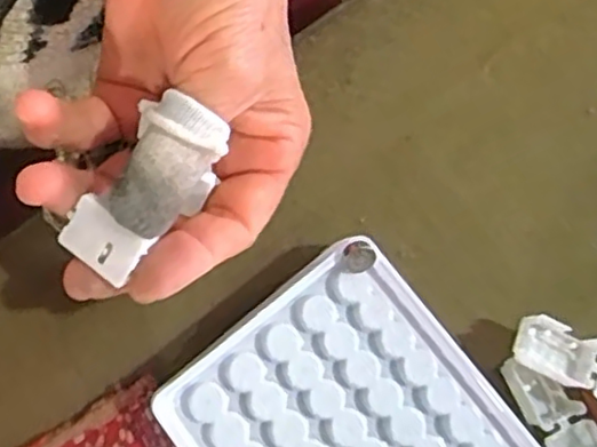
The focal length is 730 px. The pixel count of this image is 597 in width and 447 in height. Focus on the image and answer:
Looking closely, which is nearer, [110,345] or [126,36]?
[126,36]

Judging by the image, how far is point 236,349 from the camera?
255mm

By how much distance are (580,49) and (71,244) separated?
0.231 metres

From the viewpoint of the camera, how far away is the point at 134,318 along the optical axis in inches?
10.69

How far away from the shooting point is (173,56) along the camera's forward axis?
0.221 metres

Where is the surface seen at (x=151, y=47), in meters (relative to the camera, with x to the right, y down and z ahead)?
(-0.051, -0.061, 0.242)

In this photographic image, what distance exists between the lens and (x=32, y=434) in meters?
0.260

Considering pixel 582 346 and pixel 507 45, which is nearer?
pixel 582 346

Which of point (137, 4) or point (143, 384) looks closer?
point (137, 4)

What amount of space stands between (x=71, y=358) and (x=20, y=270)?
0.038 m

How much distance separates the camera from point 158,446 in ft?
0.856

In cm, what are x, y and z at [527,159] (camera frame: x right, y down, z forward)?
(9.2, -2.7, 31.1)

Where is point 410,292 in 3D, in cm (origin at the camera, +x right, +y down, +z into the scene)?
(3.8, 2.3, 26.3)

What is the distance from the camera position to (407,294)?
26.4 cm

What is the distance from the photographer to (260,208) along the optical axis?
0.813 ft

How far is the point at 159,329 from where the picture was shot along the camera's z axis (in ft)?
0.892

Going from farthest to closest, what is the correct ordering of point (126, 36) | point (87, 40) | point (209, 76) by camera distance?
point (87, 40)
point (126, 36)
point (209, 76)

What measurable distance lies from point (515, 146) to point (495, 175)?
0.015m

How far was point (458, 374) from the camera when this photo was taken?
0.266m

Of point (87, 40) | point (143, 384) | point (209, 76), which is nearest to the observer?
point (209, 76)

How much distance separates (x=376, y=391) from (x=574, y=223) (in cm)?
11.4

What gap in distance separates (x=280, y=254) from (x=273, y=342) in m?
0.042

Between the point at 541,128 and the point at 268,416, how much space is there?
0.163 meters
